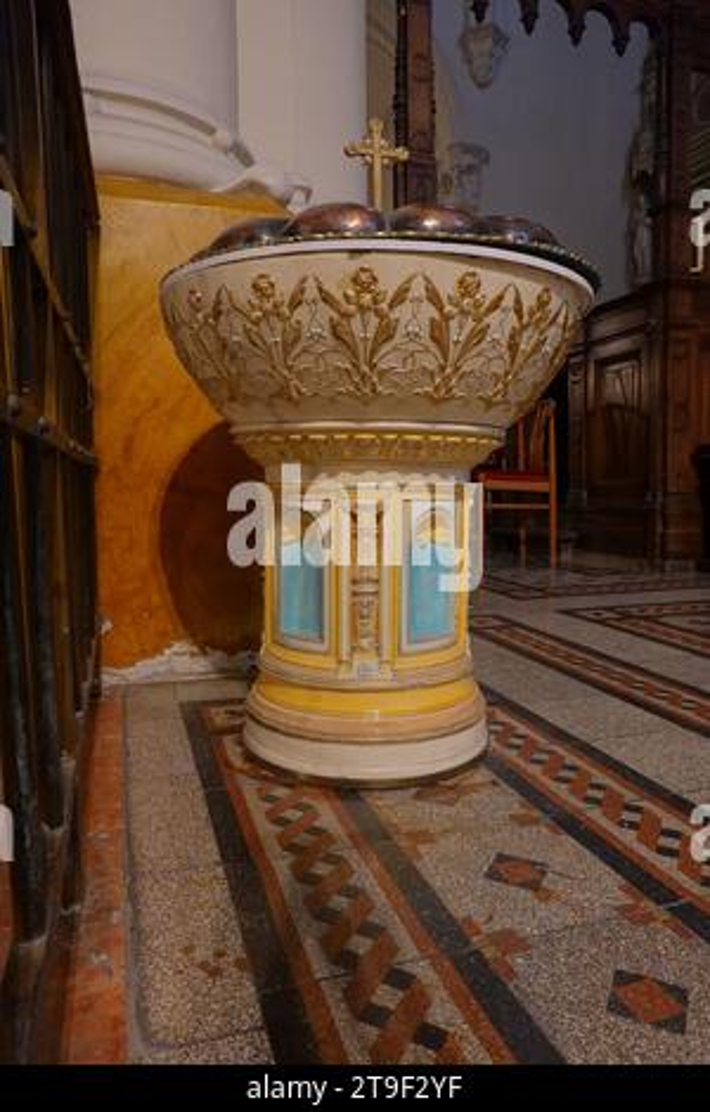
Distance of the circular stone base from the lens (m)? Answer in a sentence. -> It's 2.11 metres away.
the circular stone base vs the baptismal font, which is bigger irl
Tell me briefly. -> The baptismal font.
